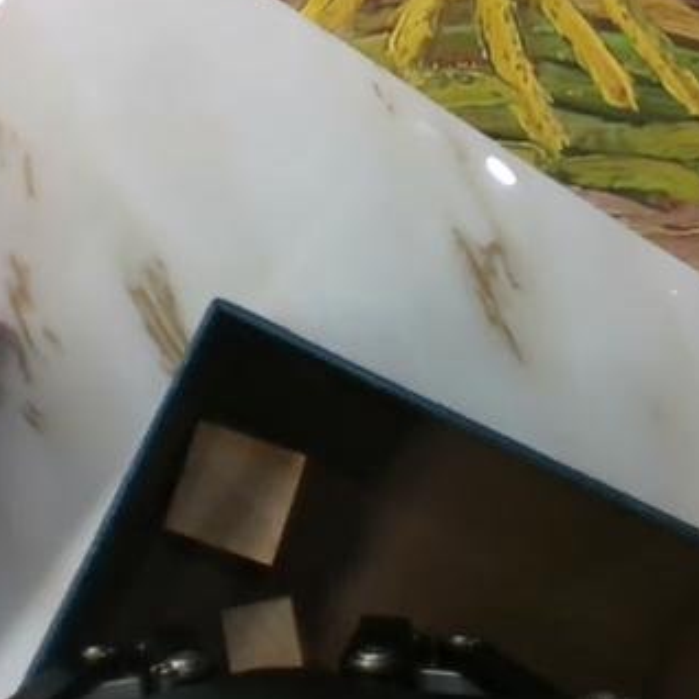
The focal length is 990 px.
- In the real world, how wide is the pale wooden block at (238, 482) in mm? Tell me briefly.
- Around 29 mm, I'd say.
